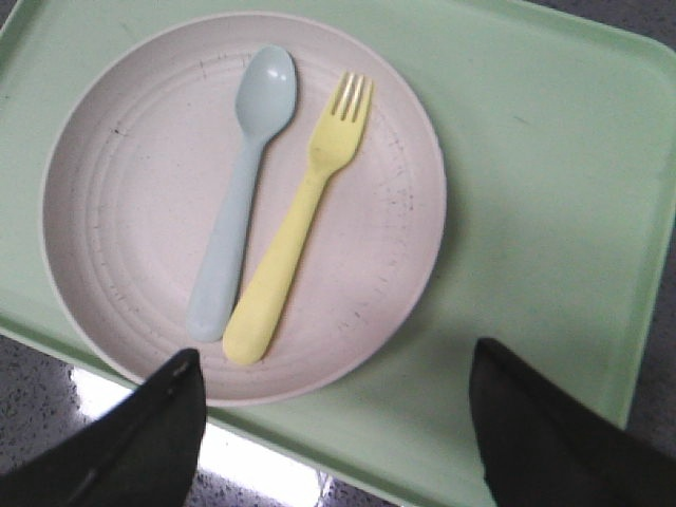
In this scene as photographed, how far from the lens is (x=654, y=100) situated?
0.29 metres

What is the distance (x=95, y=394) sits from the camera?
0.863ft

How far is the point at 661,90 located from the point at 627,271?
0.345 feet

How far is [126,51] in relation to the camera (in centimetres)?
30.5

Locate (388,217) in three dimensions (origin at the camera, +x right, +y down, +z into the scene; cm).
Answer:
(2.8, -1.3, 27.1)

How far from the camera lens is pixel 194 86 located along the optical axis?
0.29 m

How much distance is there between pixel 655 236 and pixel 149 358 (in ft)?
0.84

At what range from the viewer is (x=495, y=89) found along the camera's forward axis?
0.956 ft

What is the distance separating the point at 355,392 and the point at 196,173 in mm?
142

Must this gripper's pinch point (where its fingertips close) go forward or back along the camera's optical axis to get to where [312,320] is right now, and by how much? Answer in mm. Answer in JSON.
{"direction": "forward", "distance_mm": 144}

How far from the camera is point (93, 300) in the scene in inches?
10.03

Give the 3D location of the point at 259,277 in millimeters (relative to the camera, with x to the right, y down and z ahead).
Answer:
(-38, 18, 263)

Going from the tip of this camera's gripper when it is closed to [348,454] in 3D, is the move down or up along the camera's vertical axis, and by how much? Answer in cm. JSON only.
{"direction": "down", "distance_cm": 7.0}

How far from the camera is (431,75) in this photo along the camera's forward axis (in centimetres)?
29.4

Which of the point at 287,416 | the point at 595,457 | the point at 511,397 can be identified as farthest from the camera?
the point at 287,416

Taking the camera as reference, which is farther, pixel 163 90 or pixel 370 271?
pixel 163 90

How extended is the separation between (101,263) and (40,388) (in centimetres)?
6.9

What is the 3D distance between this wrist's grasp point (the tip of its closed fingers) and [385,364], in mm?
148

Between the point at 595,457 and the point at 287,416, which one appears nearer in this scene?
the point at 595,457

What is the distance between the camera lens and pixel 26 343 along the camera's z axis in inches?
10.12

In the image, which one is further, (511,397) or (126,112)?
(126,112)

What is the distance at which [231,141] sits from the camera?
28.6 centimetres

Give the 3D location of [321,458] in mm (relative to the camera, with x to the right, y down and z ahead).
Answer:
(-6, 102, 245)

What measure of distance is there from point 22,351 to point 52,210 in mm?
75

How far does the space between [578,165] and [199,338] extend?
21.7 cm

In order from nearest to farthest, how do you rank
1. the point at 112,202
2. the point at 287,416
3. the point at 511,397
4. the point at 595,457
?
the point at 595,457 → the point at 511,397 → the point at 287,416 → the point at 112,202

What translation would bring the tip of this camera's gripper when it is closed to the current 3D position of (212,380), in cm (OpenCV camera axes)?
(-6.0, 3.3, 12.8)
